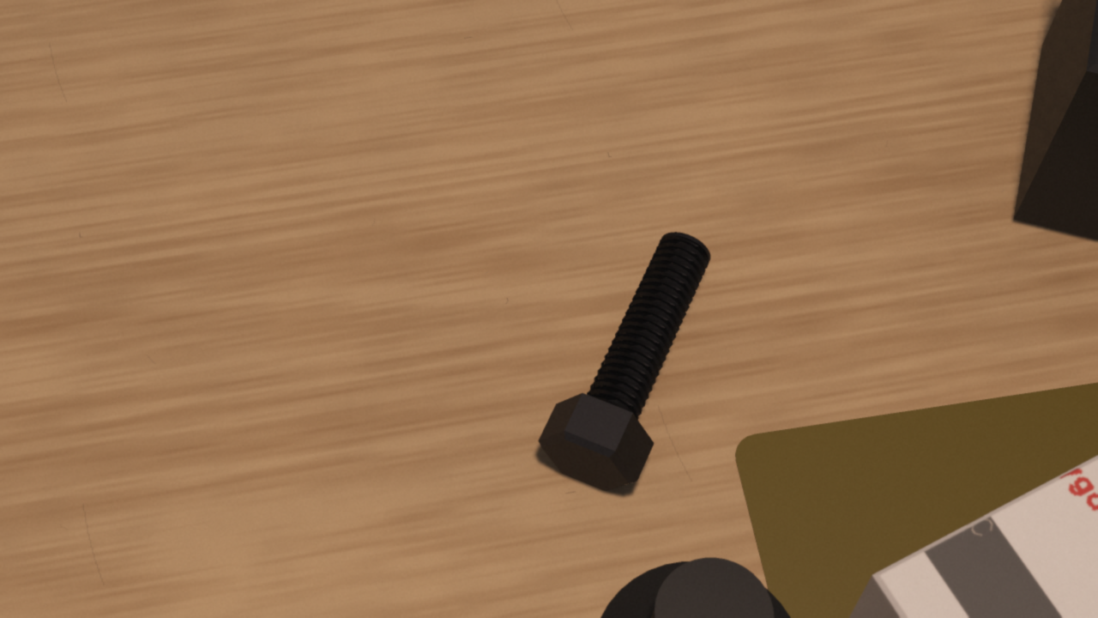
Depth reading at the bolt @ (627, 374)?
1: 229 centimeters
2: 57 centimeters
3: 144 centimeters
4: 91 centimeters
2
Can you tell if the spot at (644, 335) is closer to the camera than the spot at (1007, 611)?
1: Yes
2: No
2
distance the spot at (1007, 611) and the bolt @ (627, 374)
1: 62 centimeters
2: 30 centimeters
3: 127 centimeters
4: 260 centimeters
2
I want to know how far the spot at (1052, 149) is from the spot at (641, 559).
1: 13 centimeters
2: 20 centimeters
2
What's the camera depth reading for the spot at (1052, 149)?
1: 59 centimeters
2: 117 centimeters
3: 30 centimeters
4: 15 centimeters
1
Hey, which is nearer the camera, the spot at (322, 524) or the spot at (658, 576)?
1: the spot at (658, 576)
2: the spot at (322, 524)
1
